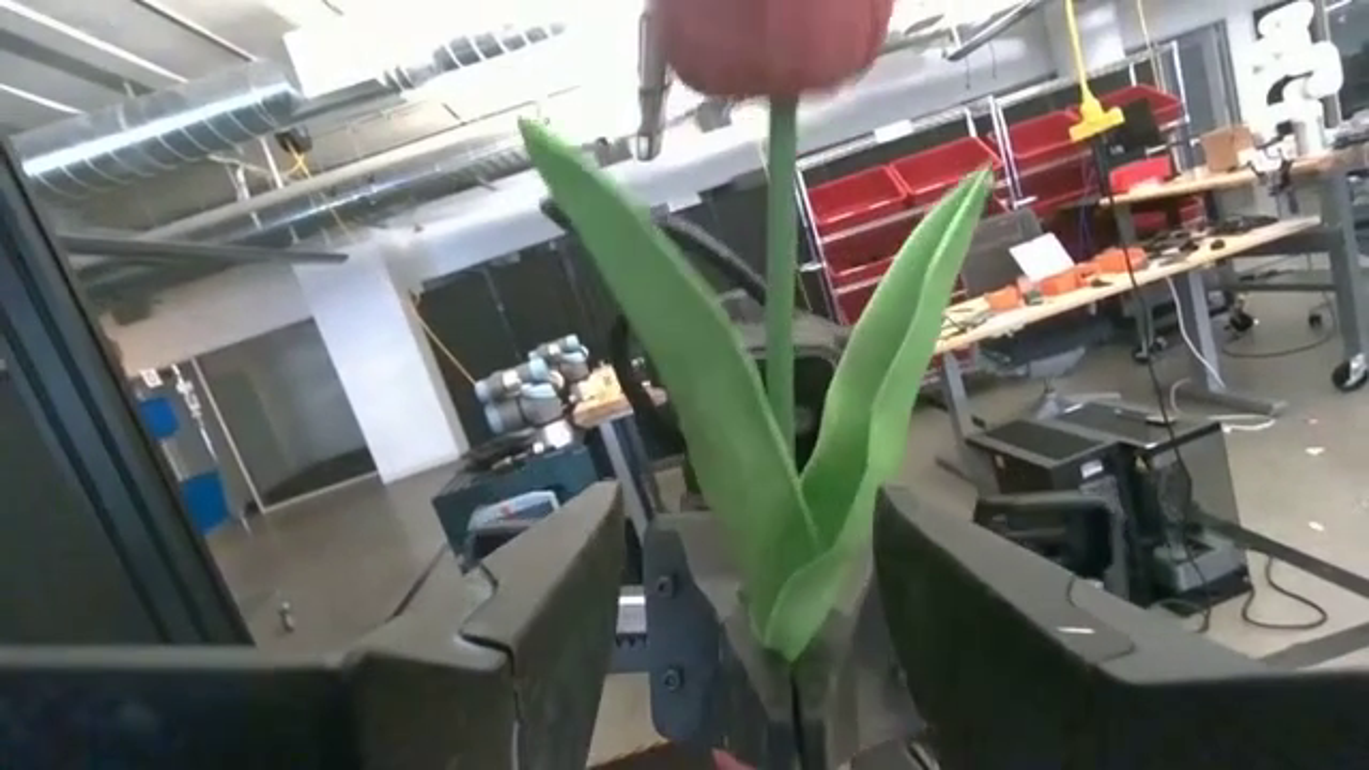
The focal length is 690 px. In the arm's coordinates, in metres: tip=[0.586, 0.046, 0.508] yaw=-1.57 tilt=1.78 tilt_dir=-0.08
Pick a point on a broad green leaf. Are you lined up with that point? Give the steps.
Broad green leaf: pixel (743, 467)
Where the gripper would land if lowered vertically: (754, 507)
Gap right in the image: about 0.000 m
Gap up in the image: about 0.002 m
Image right, in the arm's axes = (cos(yaw), sin(yaw)) = (cos(-1.57), sin(-1.57)) = (0.001, -1.000)
Image up, in the arm's axes = (-sin(yaw), cos(yaw)) = (1.000, 0.001)
Move = gap right * image right + gap up * image up = 0.000 * (0.001, -1.000) + 0.002 * (1.000, 0.001) = (0.002, 0.000) m
Goal = tip + move = (0.586, 0.046) + (0.002, 0.000) = (0.588, 0.046) m
Length of the move = sqrt(0.002^2 + 0.000^2) = 0.002 m
Lined up (within 0.02 m)? 0.002 < 0.02, so yes
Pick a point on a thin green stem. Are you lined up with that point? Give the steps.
Thin green stem: pixel (786, 127)
Where the gripper would land if lowered vertically: (754, 507)
Gap right in the image: about 0.026 m
Gap up in the image: about 0.008 m
Image right, in the arm's axes = (cos(yaw), sin(yaw)) = (cos(-1.57), sin(-1.57)) = (0.001, -1.000)
Image up, in the arm's axes = (-sin(yaw), cos(yaw)) = (1.000, 0.001)
Move = gap right * image right + gap up * image up = 0.026 * (0.001, -1.000) + 0.008 * (1.000, 0.001) = (0.008, -0.026) m
Goal = tip + move = (0.586, 0.046) + (0.008, -0.026) = (0.594, 0.020) m
Length of the move = sqrt(0.008^2 + (-0.026)^2) = 0.027 m
Lined up (within 0.02 m)? 0.027 >= 0.02, so no
